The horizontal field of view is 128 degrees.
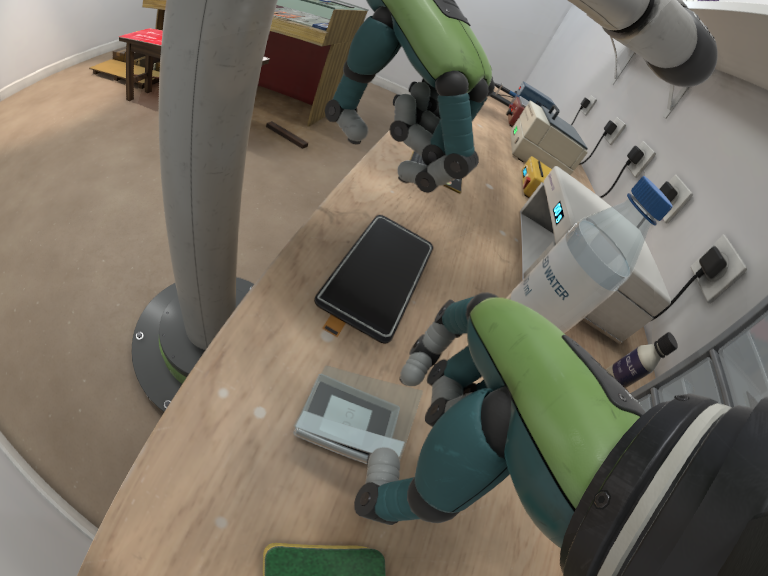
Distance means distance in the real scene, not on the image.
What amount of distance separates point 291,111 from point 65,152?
4.938ft

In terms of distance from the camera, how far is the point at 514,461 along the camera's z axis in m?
0.075

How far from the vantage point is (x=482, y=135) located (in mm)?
696

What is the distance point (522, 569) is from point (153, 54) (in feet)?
8.028

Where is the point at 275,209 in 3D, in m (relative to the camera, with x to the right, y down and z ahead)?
(-0.489, -0.354, 1.467)

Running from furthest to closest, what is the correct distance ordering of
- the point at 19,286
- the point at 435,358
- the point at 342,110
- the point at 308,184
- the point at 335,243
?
1. the point at 308,184
2. the point at 19,286
3. the point at 335,243
4. the point at 342,110
5. the point at 435,358

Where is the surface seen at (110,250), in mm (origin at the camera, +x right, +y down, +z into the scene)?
(-1055, -145, 1025)

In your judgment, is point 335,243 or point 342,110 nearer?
point 342,110

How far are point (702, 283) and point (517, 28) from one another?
3.069m

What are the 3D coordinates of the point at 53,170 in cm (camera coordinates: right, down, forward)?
(-168.5, -59.9, 109.4)

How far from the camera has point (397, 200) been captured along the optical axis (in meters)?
0.405

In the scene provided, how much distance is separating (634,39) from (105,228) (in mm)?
1616

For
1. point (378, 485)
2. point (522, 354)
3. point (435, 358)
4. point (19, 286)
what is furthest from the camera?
point (19, 286)

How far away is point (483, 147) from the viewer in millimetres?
645

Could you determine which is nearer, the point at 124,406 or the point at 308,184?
the point at 124,406

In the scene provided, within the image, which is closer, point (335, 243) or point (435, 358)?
point (435, 358)

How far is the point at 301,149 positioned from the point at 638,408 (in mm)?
2029

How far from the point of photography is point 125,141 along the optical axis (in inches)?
54.69

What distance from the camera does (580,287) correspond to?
23.7cm

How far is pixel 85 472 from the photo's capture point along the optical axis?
0.596 m

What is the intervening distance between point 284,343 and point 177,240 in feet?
1.444

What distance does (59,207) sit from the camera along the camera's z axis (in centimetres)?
101.2

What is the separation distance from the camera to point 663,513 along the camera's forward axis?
34 millimetres
